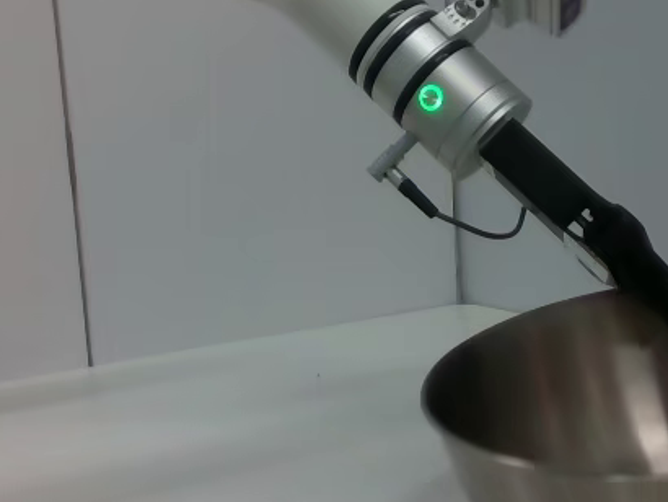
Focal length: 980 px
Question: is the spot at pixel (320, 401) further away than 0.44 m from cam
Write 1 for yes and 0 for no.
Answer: 1

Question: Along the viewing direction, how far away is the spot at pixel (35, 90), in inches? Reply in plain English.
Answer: From where the picture was taken, the spot at pixel (35, 90) is about 34 in away.

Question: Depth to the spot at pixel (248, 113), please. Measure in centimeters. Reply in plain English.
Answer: Seen from the camera, the spot at pixel (248, 113) lies at a depth of 95 cm.

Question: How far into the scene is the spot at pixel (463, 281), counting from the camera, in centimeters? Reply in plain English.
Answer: Seen from the camera, the spot at pixel (463, 281) lies at a depth of 108 cm.

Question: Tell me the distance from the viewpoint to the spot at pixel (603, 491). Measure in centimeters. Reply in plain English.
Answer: From the viewpoint of this photo, the spot at pixel (603, 491) is 32 cm away.

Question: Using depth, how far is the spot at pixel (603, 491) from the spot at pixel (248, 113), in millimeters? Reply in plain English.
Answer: The Euclidean distance from the spot at pixel (603, 491) to the spot at pixel (248, 113) measures 685 mm.

